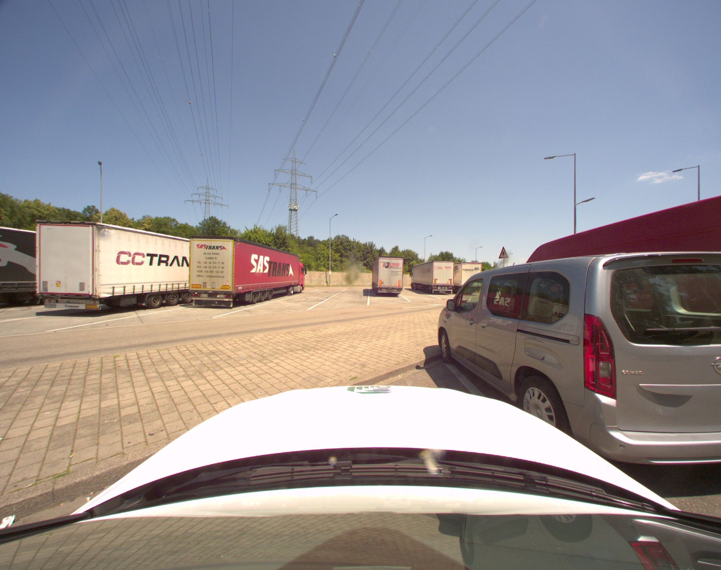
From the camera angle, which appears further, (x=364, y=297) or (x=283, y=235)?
(x=283, y=235)

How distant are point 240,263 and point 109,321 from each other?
6.19 metres

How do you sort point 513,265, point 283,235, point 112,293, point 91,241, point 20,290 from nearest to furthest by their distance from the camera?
1. point 513,265
2. point 91,241
3. point 112,293
4. point 20,290
5. point 283,235

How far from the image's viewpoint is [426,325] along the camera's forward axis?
8.86 m

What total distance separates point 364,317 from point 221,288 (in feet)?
28.9

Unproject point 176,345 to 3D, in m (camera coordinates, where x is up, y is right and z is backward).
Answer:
(-1.32, -4.05, -5.77)

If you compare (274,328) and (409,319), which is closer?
(274,328)

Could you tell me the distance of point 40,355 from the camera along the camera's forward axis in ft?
18.6

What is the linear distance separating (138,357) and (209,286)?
439 inches

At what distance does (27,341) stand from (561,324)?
1206 cm

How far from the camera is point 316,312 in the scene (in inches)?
557

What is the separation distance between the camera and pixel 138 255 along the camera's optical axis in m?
13.5

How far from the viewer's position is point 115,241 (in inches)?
484

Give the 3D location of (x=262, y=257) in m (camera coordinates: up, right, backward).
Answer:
(1.77, -7.23, -18.88)

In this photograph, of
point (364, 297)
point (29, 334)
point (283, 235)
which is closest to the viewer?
point (29, 334)

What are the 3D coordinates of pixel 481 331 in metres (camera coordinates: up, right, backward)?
(-0.63, 1.52, -3.54)

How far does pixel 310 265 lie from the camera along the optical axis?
4908cm

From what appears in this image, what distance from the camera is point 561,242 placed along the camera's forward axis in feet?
19.4

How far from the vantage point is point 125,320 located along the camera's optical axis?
11.2m

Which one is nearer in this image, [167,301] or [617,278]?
[617,278]

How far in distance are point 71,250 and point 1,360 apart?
8737 millimetres

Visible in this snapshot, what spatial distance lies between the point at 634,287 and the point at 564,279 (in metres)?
0.44

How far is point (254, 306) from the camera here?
16802 mm
